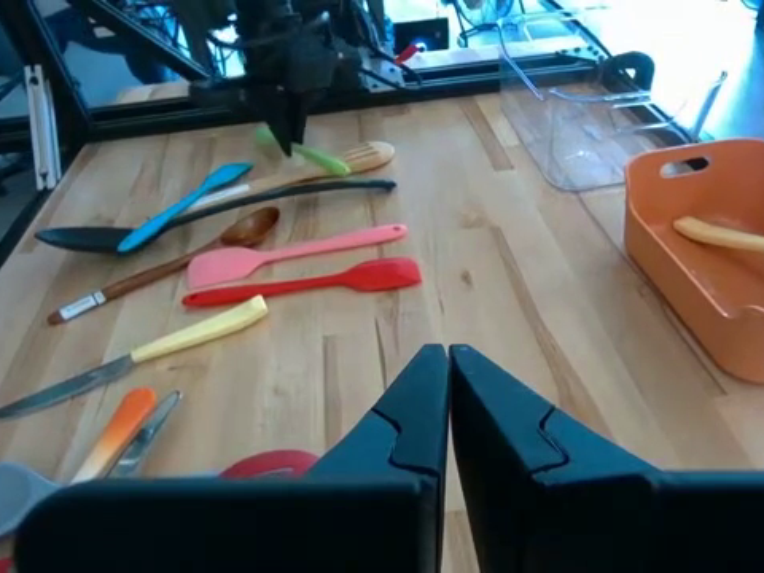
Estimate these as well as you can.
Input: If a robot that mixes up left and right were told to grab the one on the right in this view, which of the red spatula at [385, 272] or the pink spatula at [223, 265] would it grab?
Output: The pink spatula
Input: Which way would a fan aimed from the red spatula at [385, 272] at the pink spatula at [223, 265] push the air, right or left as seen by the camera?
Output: Left
